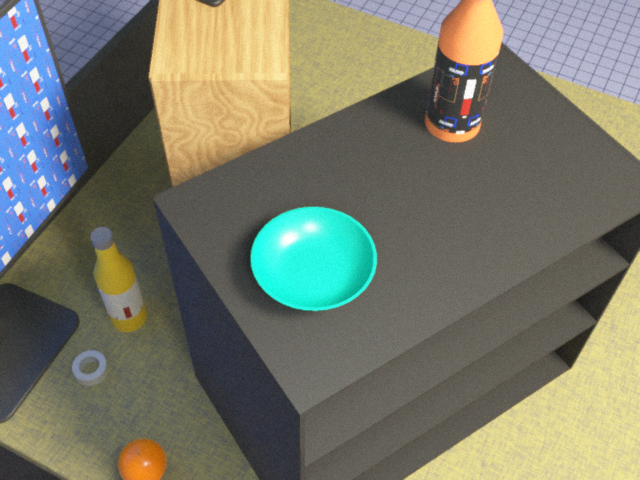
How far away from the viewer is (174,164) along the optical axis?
3.588 feet

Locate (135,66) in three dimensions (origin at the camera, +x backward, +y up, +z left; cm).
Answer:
(-153.6, 32.8, 34.9)

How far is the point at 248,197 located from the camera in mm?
940

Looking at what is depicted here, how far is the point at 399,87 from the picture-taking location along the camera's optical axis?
1.05 m

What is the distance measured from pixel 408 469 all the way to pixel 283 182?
516 mm

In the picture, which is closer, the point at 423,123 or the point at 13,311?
the point at 423,123

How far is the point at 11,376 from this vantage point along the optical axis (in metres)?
1.29

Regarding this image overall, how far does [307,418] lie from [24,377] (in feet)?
1.88

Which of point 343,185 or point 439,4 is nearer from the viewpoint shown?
point 343,185

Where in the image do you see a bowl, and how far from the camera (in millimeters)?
(313, 258), 886 millimeters

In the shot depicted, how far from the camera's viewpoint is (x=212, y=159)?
1.09 meters

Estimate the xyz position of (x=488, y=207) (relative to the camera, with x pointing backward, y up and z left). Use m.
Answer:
(-0.937, 0.037, -0.194)

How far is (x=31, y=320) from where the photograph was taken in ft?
4.42

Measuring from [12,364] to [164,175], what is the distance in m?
0.45

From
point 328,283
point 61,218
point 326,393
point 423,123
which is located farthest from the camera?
point 61,218

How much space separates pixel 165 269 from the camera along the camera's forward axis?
142.5 centimetres

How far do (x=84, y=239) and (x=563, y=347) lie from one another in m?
0.85

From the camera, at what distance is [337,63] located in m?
1.74
